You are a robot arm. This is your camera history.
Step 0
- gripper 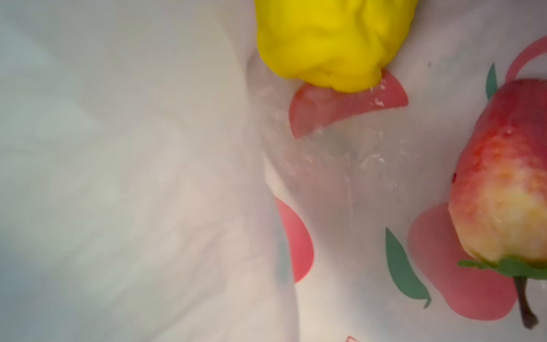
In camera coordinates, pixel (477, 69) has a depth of 0.137 m.
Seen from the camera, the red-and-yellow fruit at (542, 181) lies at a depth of 0.098 m.
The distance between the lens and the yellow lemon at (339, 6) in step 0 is 0.115 m.
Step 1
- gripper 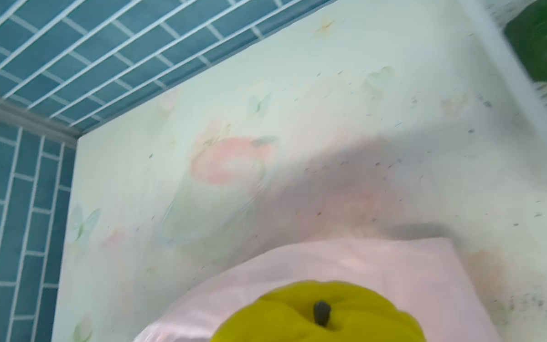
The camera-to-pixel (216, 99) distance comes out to 0.580 m.
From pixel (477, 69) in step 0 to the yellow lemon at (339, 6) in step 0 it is 0.074 m.
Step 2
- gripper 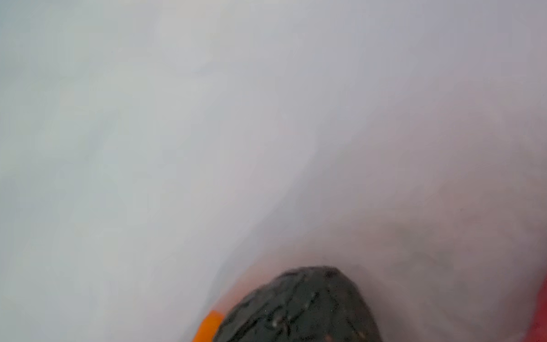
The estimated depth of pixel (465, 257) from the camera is 0.094 m.
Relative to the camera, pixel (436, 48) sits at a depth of 0.113 m.
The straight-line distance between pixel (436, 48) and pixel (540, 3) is 0.031 m.
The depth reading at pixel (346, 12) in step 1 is 0.474 m.
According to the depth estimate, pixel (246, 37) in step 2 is 0.175 m from the camera.
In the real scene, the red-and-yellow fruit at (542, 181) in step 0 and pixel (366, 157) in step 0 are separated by 0.076 m, point to point.
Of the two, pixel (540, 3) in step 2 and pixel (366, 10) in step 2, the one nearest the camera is pixel (540, 3) in step 2.
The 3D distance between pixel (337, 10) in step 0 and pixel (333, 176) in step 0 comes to 0.076 m.
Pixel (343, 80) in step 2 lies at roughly 0.134 m from the camera.
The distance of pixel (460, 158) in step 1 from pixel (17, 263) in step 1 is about 0.842 m.
